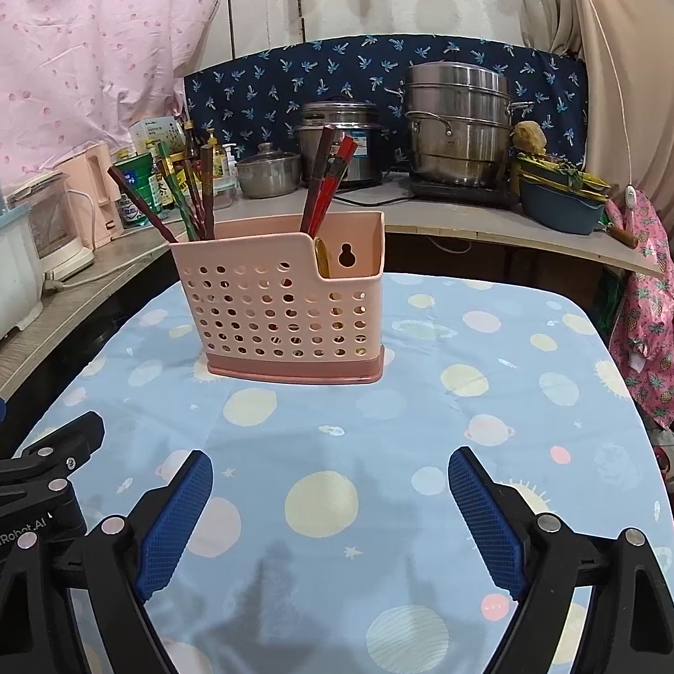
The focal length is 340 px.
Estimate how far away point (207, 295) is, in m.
0.288
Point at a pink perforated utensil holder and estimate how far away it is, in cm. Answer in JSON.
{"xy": [269, 319], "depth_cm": 28.8}
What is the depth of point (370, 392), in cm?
30.6
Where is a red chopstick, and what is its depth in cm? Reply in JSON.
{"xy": [343, 158], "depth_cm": 24.0}
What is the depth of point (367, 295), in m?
0.266
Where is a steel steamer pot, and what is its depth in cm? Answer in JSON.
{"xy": [458, 106], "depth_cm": 56.4}
